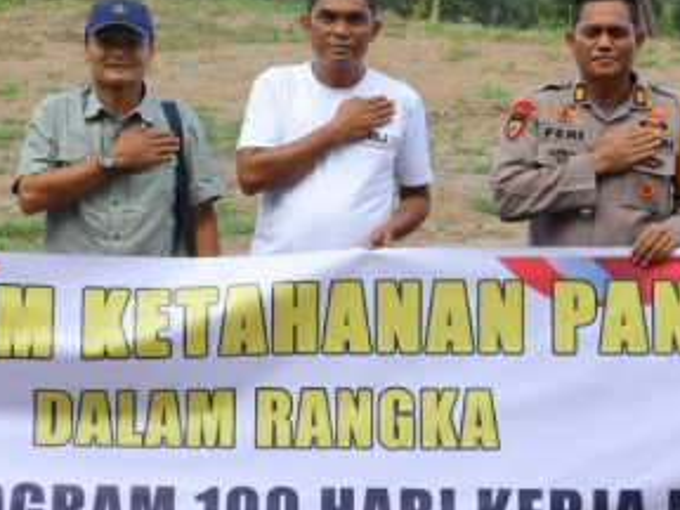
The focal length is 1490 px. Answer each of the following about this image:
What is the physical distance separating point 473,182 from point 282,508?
357 inches

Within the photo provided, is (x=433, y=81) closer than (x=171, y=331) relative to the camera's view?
No

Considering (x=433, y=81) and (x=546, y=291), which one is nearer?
(x=546, y=291)

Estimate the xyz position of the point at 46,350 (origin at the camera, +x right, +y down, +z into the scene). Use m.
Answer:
(-0.74, 0.24, 3.75)

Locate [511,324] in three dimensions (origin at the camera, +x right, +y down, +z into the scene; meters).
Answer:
(0.43, 0.17, 3.82)

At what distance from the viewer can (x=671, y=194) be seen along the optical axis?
411 centimetres

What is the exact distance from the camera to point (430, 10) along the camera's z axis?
81.6 feet

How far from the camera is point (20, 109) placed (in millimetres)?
15307

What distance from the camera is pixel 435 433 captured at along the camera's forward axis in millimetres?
3784

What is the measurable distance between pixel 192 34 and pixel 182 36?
27 centimetres

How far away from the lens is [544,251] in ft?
12.5

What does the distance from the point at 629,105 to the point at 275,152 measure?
3.21ft

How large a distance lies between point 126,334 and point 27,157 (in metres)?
0.59

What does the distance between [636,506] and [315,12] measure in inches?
60.5

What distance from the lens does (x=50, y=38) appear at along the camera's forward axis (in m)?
19.5

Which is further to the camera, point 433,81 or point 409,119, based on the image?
point 433,81

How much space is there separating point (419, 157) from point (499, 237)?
6.90m

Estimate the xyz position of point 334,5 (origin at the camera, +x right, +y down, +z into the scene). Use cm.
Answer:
(-2, -68, 402)

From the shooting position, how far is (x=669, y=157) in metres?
4.00

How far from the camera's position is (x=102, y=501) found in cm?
373

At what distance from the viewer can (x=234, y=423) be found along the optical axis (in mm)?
3771
